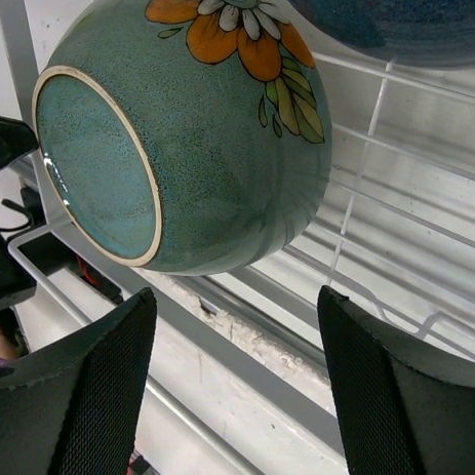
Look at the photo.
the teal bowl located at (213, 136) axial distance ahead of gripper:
1.5 inches.
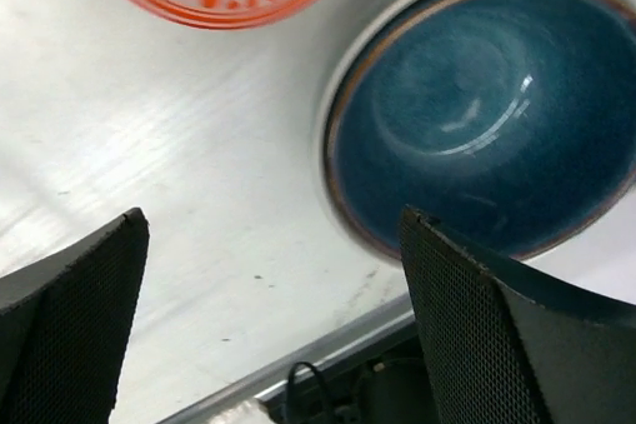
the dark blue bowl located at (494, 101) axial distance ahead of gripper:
4.1 inches.
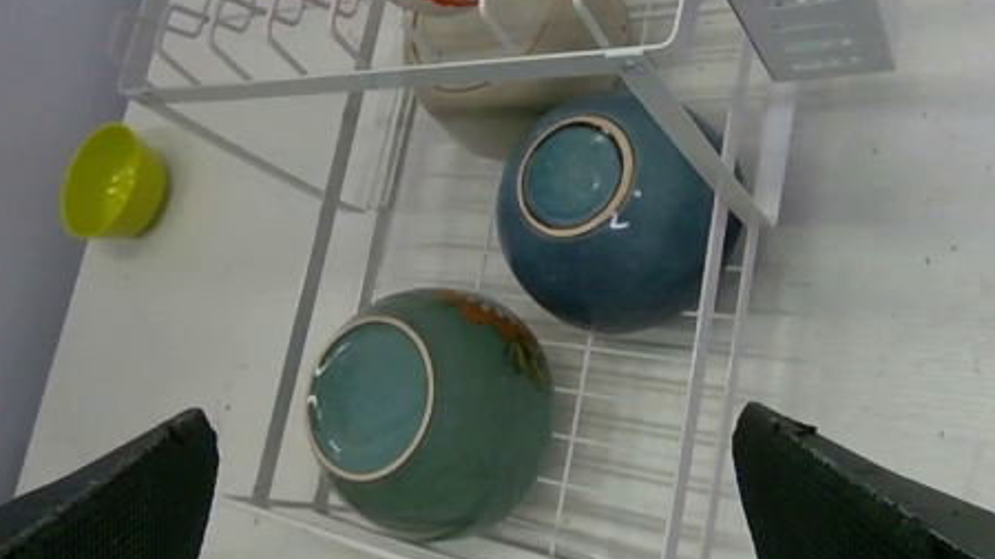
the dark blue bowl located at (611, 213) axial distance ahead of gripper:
9.1 inches.
